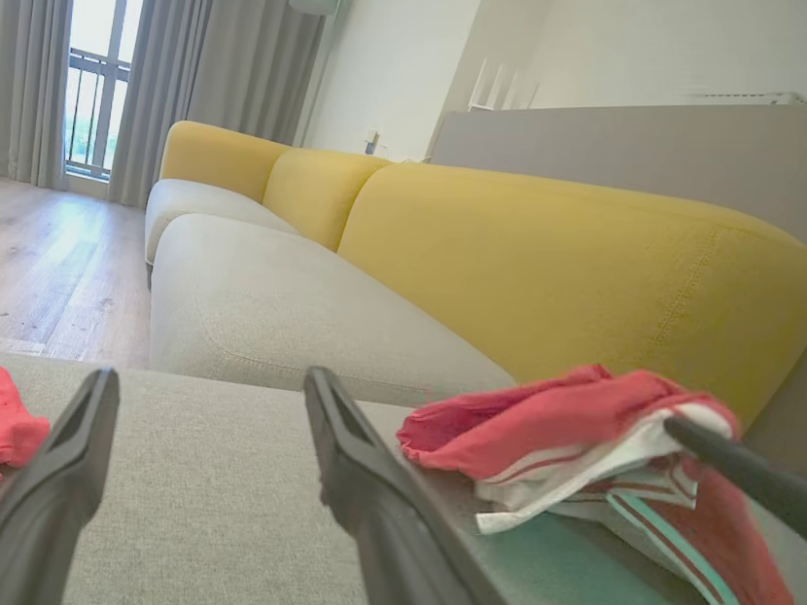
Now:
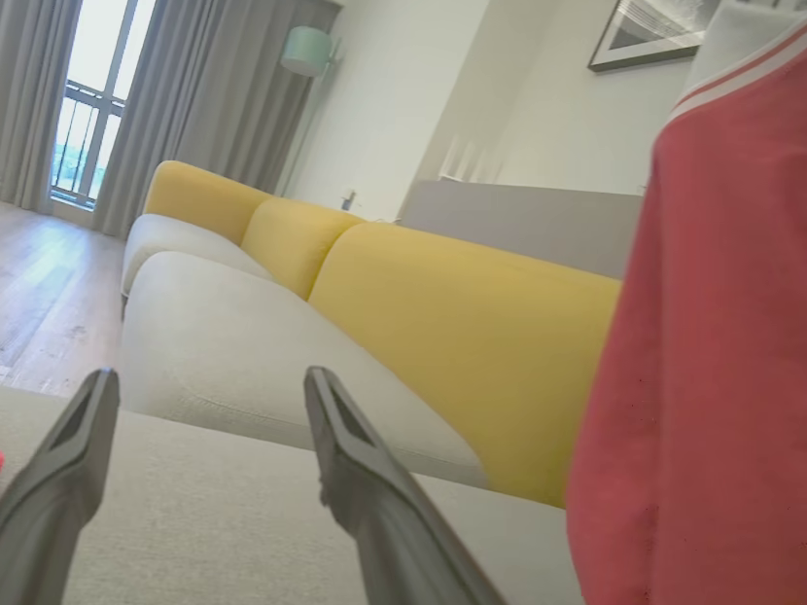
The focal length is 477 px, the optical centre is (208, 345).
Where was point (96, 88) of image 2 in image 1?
[100, 54]
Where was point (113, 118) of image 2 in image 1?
[120, 83]
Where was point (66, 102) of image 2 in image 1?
[71, 72]
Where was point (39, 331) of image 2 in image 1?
[68, 306]
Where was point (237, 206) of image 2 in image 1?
[255, 162]
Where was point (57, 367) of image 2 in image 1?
[90, 340]
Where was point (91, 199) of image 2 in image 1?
[106, 171]
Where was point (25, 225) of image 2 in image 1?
[44, 203]
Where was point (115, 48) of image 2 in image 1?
[115, 8]
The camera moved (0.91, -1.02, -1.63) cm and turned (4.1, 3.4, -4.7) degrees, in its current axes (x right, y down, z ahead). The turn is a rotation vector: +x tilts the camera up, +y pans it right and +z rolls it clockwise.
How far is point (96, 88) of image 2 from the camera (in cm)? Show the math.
Match in image 1: (100, 54)
Lens distortion: small
Corrected for the turn = (100, 54) rotated by (-4.1, -3.4, 4.7) degrees = (97, 87)
Disparity in x = 97 − 96 = 1 px, too small to triangulate
Depth by eye ≈ 339.3 cm
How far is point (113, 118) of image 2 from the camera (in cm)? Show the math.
Match in image 1: (120, 83)
Lens distortion: small
Corrected for the turn = (120, 83) rotated by (-4.1, -3.4, 4.7) degrees = (114, 116)
Disparity in y = 116 − 118 = -2 px, too small to triangulate
Depth by eye ≈ 346.7 cm
